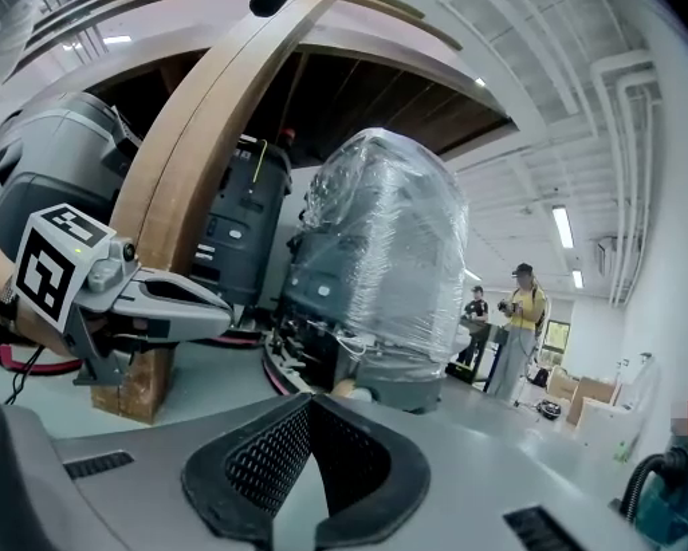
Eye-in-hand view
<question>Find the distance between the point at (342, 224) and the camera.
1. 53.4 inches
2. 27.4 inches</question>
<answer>2</answer>
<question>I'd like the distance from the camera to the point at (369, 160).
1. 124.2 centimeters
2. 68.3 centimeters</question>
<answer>2</answer>
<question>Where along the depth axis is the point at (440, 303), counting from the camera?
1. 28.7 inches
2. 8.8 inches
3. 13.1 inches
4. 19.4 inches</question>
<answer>1</answer>
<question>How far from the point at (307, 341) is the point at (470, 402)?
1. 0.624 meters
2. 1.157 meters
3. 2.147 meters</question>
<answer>2</answer>
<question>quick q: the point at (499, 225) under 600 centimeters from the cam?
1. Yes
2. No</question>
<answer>1</answer>
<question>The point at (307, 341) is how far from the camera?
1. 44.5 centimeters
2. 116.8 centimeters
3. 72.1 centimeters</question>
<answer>3</answer>
